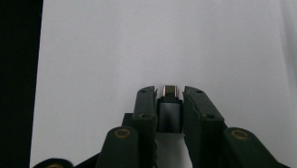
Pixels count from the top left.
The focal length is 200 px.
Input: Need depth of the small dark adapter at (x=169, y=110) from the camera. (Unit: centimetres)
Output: approx. 9 cm
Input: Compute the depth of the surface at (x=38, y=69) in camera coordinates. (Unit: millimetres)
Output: approx. 120 mm
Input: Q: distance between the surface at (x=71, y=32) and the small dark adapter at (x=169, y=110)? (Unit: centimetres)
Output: approx. 8 cm
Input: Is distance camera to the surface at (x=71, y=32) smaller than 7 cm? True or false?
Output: false
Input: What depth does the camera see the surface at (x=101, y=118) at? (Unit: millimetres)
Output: approx. 113 mm
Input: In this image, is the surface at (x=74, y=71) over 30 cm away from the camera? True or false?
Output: false
